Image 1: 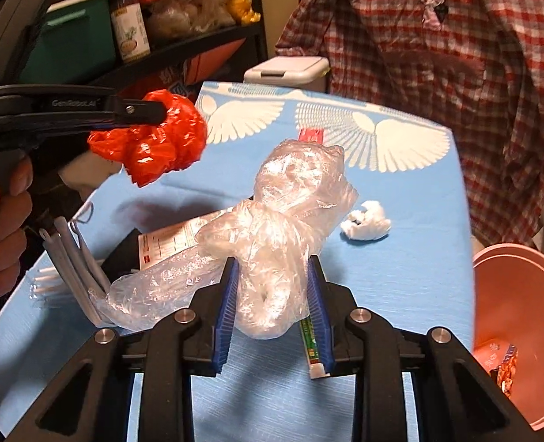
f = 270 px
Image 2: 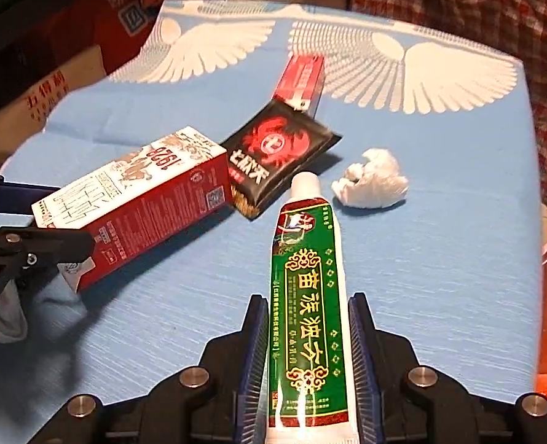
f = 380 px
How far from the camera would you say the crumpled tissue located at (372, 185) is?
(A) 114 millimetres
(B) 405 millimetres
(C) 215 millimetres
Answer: C
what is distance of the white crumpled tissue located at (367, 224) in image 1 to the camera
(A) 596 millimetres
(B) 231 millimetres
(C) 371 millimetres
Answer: B
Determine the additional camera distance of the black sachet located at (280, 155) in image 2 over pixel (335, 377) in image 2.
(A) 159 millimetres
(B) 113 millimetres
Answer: A
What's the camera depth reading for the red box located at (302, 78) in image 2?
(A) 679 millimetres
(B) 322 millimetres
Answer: B
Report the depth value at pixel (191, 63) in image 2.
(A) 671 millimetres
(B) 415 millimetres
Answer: B
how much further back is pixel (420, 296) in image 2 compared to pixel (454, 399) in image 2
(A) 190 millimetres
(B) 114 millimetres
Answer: B
